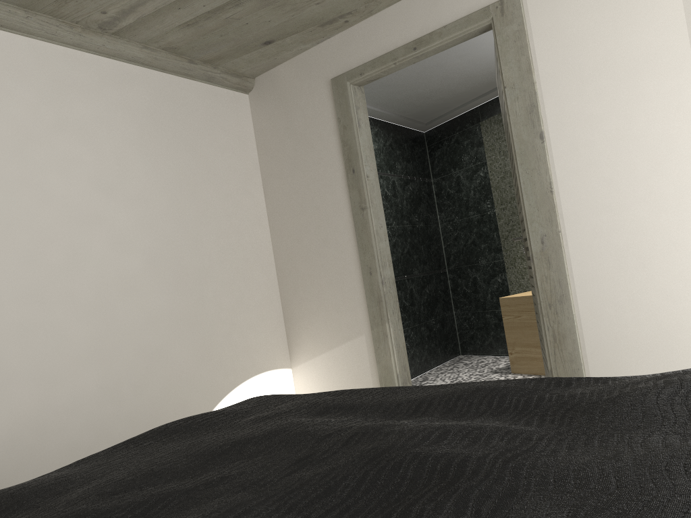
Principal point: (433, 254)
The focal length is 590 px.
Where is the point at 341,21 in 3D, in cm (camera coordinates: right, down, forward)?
(-60, -152, 383)

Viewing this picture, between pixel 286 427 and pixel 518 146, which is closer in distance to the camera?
pixel 286 427

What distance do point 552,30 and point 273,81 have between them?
227 centimetres

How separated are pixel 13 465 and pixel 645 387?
9.86 ft

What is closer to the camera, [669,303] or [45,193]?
[669,303]

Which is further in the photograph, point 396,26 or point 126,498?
point 396,26

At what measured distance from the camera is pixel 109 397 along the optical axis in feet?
10.7

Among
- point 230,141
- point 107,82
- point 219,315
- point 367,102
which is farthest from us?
point 367,102

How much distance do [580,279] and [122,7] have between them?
9.47 ft

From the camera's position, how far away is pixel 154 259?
12.0 feet

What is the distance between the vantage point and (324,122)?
4152mm

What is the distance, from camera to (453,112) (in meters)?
6.63

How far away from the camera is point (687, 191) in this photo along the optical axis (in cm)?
287

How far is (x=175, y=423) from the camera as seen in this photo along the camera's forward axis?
5.41 ft

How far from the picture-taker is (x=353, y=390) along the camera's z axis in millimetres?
1790

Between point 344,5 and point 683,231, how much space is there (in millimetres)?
2378

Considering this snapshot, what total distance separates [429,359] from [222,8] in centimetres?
424

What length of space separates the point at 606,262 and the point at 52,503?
2.57 meters

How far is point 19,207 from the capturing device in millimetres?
3004

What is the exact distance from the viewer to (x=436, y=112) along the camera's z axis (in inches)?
260

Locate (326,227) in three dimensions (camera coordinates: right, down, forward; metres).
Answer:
(-0.77, -0.19, 4.23)

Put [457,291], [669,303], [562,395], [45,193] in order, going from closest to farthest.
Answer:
[562,395]
[669,303]
[45,193]
[457,291]

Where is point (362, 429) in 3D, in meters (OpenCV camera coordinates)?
(-0.15, 0.37, 1.24)
